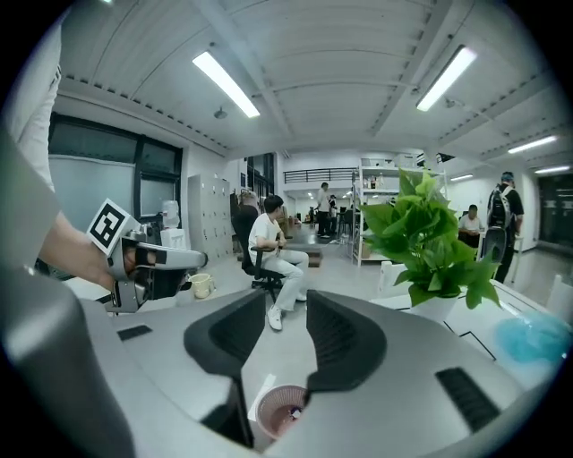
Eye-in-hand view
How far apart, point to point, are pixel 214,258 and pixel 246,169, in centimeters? Straight line: 341.2 centimeters.
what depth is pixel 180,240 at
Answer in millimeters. The depth is 1891 millimeters.
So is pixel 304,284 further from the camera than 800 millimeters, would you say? yes
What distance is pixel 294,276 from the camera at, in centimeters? 125.2 centimeters from the camera.
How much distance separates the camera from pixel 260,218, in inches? Approximately 55.0 inches.
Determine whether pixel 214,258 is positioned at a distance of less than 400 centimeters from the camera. yes
